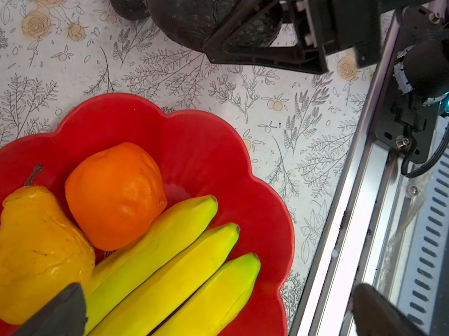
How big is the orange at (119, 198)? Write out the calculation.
Real size ≈ 6.7 cm
Edge pixels: (94, 154), (141, 235)
Apparent size = √((141 - 94)² + (235 - 154)²) = 94 px
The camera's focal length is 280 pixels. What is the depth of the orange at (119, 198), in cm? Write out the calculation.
Distance = focal length · real size / apparent size = 280 · 6.7 / 94 = 20.0 cm
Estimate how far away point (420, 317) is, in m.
0.277
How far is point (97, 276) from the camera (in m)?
0.209
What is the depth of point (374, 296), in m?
0.084
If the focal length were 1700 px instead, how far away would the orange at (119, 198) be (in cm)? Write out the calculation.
Distance = focal length · real size / apparent size = 1700 · 6.7 / 94 = 121.2 cm
